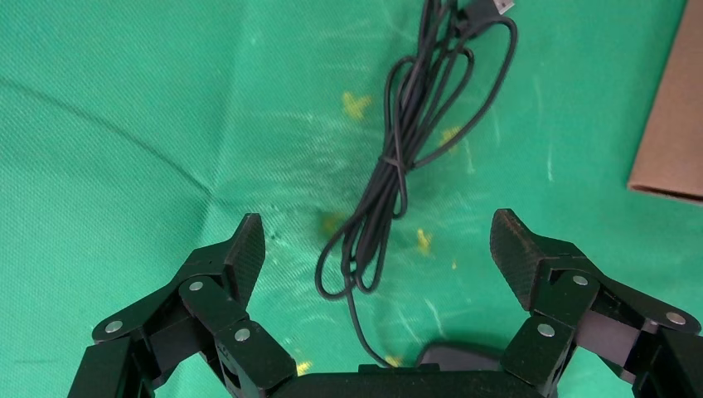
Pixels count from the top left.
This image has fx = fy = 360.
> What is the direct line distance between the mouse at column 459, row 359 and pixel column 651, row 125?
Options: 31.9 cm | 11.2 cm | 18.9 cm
18.9 cm
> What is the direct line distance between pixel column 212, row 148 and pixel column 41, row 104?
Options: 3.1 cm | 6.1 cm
6.1 cm
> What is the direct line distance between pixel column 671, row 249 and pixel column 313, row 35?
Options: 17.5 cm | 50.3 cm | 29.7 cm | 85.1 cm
29.7 cm
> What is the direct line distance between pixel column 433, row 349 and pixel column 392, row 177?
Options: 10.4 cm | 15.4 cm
10.4 cm
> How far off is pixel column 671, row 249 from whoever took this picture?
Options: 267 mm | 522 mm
267 mm
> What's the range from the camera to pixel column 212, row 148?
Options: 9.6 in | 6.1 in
6.1 in
